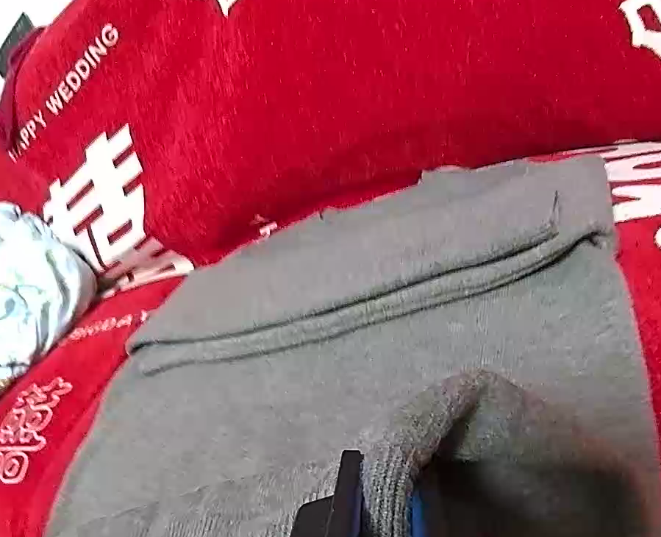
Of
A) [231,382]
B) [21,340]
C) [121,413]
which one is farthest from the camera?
[21,340]

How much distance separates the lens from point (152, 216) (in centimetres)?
65.2

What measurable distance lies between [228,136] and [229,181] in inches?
2.23

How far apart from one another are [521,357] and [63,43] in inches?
33.44

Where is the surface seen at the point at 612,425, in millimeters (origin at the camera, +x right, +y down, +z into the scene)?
(106, 56, 138)

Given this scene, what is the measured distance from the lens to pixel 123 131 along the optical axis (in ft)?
2.165

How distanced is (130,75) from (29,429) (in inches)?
21.11

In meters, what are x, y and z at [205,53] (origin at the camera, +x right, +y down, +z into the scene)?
(-0.168, -0.288, 0.534)

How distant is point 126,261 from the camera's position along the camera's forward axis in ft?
2.439

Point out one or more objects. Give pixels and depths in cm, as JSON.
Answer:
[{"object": "grey knit sweater", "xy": [364, 328], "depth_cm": 27.1}]

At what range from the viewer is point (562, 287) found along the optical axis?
0.214 metres

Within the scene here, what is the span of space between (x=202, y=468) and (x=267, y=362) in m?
0.084

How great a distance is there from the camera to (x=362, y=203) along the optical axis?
0.505 metres

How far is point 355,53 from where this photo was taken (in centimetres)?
43.0

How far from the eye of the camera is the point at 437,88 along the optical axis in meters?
0.407

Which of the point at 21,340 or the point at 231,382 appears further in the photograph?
the point at 21,340

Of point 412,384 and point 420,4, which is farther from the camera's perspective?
point 420,4

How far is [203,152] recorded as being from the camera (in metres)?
0.557
